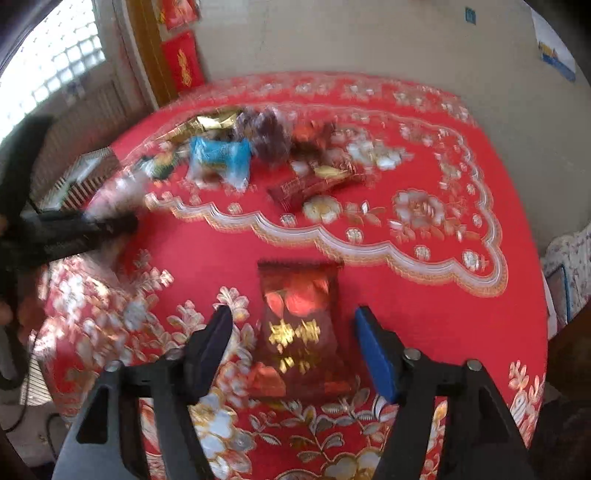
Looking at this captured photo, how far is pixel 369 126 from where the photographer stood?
0.851ft

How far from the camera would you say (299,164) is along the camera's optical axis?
22.0cm

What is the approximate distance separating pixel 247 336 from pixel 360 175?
0.161m

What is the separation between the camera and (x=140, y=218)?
208 mm

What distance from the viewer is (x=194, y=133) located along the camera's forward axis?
0.897 feet

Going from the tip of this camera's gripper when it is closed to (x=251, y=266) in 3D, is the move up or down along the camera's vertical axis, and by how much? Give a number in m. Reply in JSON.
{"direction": "up", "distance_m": 0.025}

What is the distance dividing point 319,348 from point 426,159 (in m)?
0.227

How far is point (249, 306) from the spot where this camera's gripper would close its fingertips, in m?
0.030

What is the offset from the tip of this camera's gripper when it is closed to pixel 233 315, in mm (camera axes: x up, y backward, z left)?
(-5, -7, 38)

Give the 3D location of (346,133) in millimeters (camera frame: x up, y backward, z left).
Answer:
(145, -252, -66)

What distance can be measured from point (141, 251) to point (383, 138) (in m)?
0.292

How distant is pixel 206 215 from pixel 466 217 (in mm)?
232

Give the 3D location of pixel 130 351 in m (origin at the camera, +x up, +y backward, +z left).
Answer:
(-0.075, -0.124, 0.120)

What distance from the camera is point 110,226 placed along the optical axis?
15.0 centimetres

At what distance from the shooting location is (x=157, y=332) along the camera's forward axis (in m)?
0.132

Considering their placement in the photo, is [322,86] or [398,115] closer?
[398,115]

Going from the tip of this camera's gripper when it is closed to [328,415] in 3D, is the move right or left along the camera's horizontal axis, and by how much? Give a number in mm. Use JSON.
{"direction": "right", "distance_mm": 18}

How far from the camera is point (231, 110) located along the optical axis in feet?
0.815

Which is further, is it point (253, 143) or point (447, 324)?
point (253, 143)

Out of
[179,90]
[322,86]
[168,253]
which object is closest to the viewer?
[168,253]

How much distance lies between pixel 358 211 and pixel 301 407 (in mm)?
144

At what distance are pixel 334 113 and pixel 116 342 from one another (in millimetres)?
382

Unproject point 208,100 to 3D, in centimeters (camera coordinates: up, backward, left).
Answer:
(36.7, -44.5, 20.9)

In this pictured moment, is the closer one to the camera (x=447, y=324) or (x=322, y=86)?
(x=447, y=324)

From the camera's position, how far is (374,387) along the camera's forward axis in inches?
3.93

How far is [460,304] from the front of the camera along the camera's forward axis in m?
0.116

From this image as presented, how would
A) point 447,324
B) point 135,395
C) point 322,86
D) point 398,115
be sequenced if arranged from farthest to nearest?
point 322,86 → point 398,115 → point 447,324 → point 135,395
